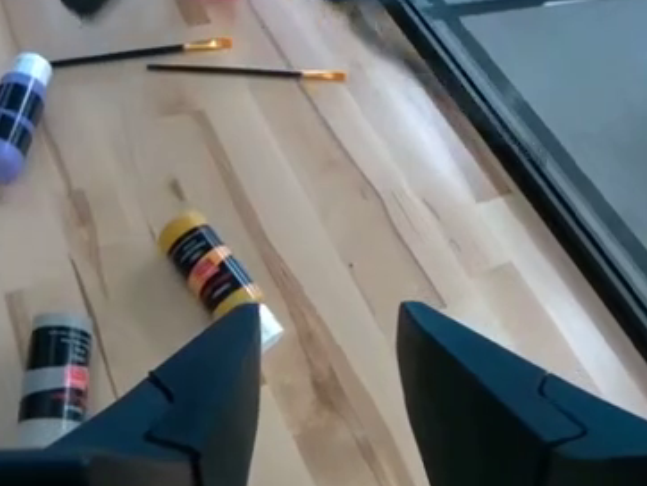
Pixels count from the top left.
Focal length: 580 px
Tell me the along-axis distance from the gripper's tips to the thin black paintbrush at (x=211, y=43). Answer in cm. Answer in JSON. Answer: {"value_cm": 43.6}
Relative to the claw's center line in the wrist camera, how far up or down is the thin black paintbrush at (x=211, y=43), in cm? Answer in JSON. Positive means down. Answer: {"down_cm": -3.2}
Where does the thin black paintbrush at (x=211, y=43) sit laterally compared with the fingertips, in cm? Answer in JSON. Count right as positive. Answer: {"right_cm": -7.7}
